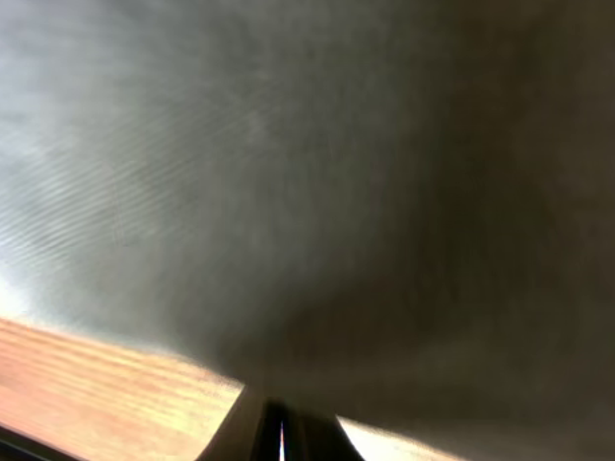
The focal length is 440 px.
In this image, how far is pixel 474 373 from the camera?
100 mm

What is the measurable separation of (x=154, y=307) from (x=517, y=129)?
3.71 inches

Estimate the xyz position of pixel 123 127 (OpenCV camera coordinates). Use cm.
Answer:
(-4.3, -2.4, 9.9)

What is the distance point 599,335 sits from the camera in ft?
0.300

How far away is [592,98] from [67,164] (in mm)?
113

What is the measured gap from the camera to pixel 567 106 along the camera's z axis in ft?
0.251

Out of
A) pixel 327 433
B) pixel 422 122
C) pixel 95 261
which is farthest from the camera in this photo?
pixel 95 261

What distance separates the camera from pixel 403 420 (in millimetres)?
109

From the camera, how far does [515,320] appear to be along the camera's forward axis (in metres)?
0.094

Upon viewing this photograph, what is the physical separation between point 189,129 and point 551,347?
91mm

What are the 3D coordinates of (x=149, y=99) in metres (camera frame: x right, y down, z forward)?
(-0.035, -0.029, 0.095)

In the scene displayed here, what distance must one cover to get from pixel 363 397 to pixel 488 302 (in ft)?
0.125

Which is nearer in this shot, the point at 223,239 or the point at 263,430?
the point at 263,430

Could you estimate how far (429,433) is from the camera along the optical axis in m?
0.109

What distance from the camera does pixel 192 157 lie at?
9.8 centimetres

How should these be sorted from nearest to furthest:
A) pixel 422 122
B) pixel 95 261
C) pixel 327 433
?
pixel 327 433 < pixel 422 122 < pixel 95 261

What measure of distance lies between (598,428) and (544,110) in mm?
72

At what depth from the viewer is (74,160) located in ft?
0.344

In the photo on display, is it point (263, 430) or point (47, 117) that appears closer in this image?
point (263, 430)

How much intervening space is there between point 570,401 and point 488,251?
4.0cm

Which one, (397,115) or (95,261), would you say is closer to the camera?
(397,115)

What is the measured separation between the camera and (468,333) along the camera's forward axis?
9.7 centimetres

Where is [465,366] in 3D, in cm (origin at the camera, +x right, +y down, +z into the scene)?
(3.5, 3.1, 10.0)
